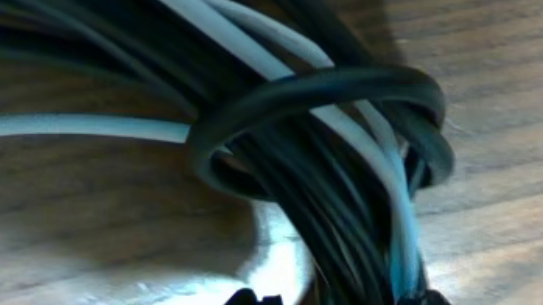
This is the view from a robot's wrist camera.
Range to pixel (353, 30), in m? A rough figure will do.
0.09 m

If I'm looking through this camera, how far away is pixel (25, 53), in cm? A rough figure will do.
8 cm

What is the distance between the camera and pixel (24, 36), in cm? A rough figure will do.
8 cm

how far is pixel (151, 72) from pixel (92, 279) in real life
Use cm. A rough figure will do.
5 cm

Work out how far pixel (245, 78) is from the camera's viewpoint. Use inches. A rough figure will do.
3 in

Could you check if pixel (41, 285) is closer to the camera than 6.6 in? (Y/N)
Y

